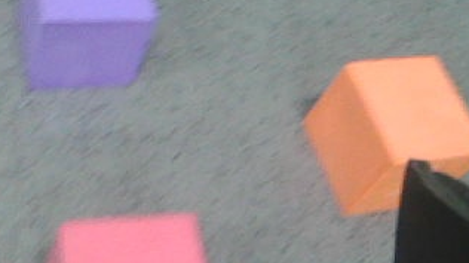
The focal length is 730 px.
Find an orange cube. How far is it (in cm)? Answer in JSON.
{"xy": [385, 115], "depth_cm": 37.6}
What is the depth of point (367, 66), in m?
0.395
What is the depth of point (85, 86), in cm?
41.7
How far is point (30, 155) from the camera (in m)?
0.382
